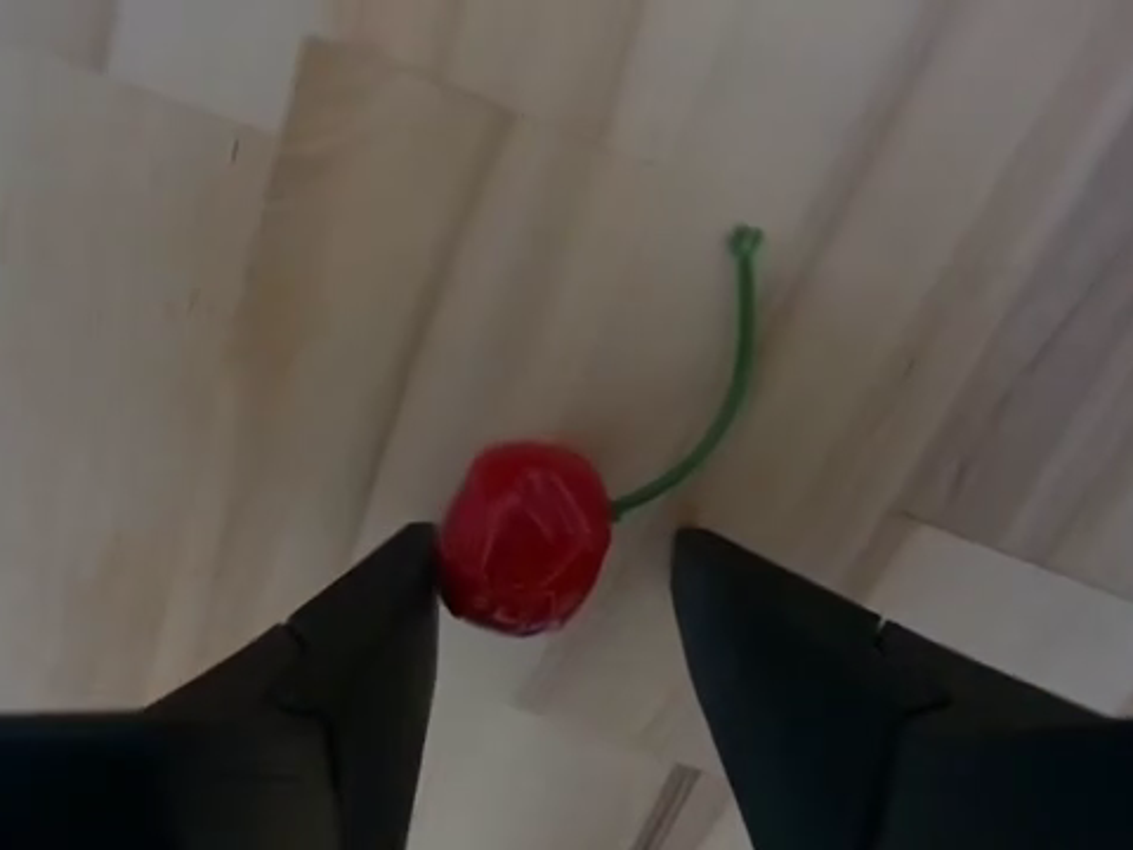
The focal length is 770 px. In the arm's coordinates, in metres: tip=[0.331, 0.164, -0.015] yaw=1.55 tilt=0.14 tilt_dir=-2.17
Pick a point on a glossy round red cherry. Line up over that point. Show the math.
Glossy round red cherry: pixel (527, 532)
Going straight down, the gripper lands at: (560, 566)
Error right in the picture ≈ -0.003 m
Error up in the picture ≈ 0.013 m
Picture right, in the arm's axes = (cos(yaw), sin(yaw)) = (cos(1.55), sin(1.55)) = (0.021, 1.000)
Picture up, in the arm's axes = (-sin(yaw), cos(yaw)) = (-1.000, 0.021)
Move = error right · picture right + error up · picture up = -0.003 · (0.021, 1.000) + 0.013 · (-1.000, 0.021) = (-0.013, -0.003) m
Target = tip + move = (0.331, 0.164) + (-0.013, -0.003) = (0.318, 0.161) m
Length of the move = √((-0.013)² + (-0.003)²) = 0.013 m
Already lined up (within 0.02 m)? 0.013 < 0.02, so yes
